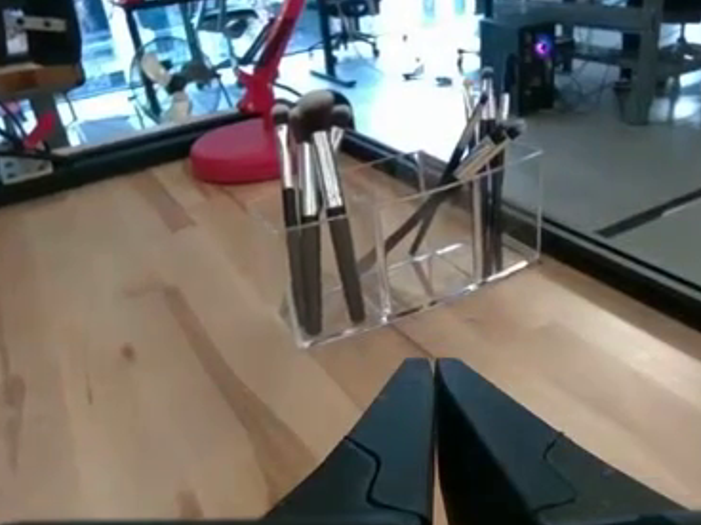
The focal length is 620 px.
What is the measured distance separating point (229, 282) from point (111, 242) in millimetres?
152

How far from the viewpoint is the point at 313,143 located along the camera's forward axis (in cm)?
37.8

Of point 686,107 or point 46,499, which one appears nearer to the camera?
point 46,499

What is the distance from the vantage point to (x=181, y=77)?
387.8 cm

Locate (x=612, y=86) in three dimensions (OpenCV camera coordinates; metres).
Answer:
(1.515, -1.016, 3.533)

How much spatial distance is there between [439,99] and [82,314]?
143.08 inches

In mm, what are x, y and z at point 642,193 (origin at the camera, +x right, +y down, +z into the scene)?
(1172, -278, 2431)

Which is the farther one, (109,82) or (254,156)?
(109,82)

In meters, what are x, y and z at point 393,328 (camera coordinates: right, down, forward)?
(0.027, 0.040, 0.379)

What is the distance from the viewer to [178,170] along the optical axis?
702 millimetres

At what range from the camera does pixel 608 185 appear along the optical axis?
2.528 m

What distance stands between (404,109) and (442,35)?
154.3 cm

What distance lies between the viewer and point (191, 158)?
0.667 meters

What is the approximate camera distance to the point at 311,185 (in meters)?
0.377

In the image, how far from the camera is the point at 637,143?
2.895m

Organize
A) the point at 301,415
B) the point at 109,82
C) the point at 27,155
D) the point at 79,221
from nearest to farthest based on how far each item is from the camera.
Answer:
the point at 301,415, the point at 79,221, the point at 27,155, the point at 109,82

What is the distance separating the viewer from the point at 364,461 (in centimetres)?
6.8

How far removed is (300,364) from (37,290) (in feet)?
0.810

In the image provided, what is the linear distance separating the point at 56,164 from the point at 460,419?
724 mm

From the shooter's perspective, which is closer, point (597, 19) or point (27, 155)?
point (27, 155)

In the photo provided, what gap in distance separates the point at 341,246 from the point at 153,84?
3836mm

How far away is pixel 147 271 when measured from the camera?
490 mm

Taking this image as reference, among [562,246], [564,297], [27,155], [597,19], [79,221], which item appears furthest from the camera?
[597,19]
